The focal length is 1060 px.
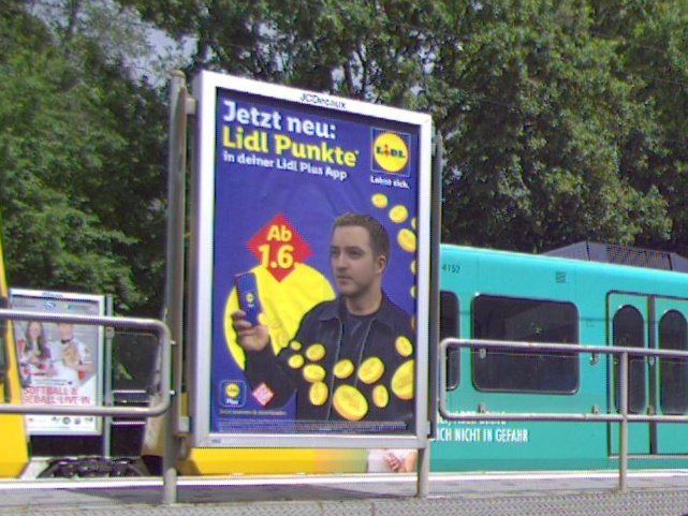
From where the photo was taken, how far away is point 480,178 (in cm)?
1905

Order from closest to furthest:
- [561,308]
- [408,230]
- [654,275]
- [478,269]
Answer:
[408,230] → [478,269] → [654,275] → [561,308]

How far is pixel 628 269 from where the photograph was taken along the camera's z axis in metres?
13.5

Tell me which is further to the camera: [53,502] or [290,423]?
[290,423]

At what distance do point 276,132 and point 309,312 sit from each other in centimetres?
93

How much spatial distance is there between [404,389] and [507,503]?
89cm

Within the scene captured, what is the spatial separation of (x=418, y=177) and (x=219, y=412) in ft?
5.64

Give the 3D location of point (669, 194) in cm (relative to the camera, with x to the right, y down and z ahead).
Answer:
(664, -135, 2136)

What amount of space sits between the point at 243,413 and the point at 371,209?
4.37ft

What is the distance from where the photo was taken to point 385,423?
5.96 m

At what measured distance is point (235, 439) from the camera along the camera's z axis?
5677 mm

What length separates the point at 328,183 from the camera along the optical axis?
19.8 feet

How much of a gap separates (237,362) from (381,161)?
54.6 inches

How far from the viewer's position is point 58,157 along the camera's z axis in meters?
17.7

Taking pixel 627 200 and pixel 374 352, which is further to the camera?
pixel 627 200

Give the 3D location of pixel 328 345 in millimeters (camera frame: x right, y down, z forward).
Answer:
(-73, 461, 5948)

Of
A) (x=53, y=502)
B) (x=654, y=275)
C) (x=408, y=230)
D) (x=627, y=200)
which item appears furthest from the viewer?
(x=627, y=200)

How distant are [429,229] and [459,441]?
20.6 ft

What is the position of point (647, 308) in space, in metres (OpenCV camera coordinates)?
(3.91, 0.57, 13.39)

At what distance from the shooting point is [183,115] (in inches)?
235

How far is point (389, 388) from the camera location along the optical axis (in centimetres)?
604

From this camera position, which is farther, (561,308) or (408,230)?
(561,308)

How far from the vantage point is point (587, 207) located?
63.5 ft
